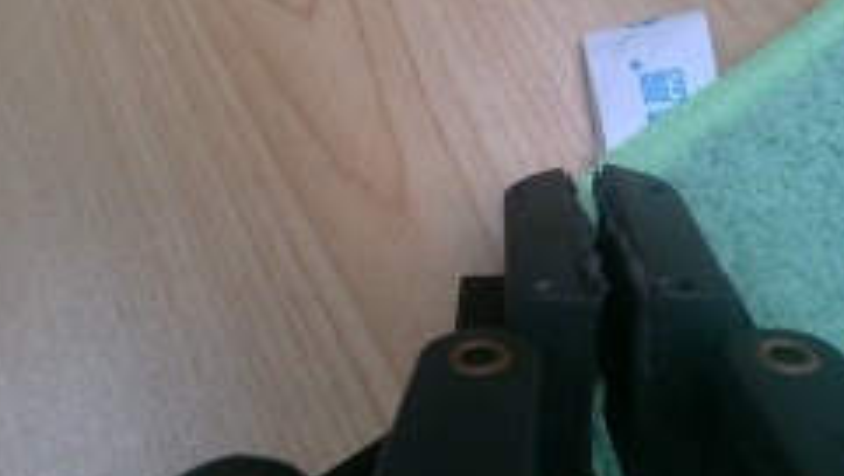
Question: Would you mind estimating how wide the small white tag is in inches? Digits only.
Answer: 0.8

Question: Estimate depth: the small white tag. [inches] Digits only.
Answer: 5.1

